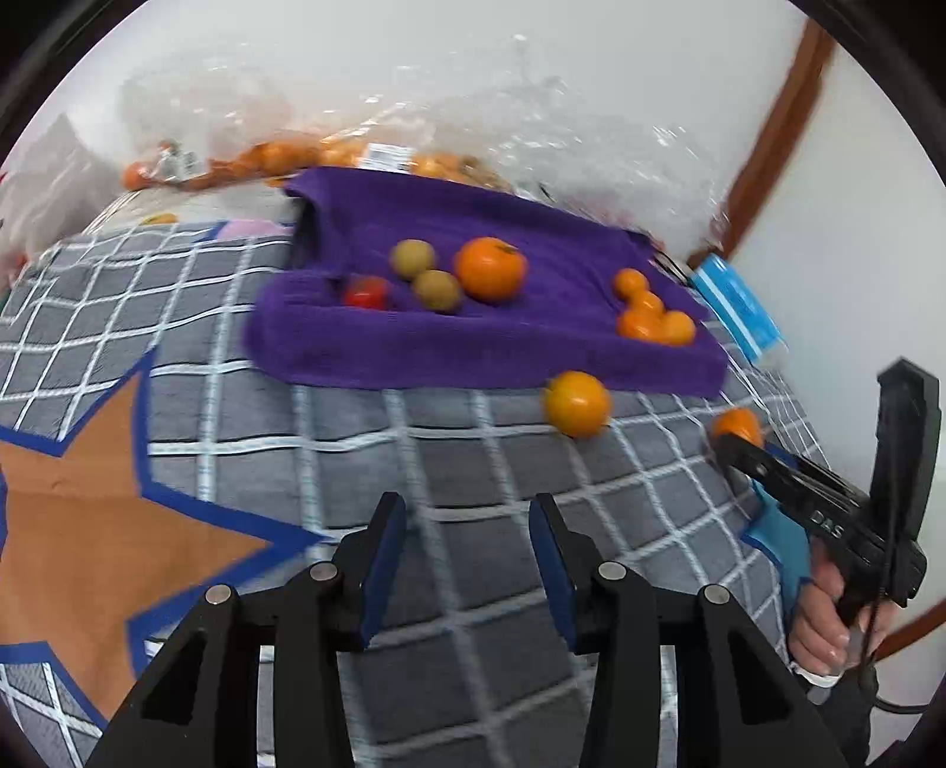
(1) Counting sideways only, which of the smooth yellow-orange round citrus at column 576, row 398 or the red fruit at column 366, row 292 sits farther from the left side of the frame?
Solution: the smooth yellow-orange round citrus
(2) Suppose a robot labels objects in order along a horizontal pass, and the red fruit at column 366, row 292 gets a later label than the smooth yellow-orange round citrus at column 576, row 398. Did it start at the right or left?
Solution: right
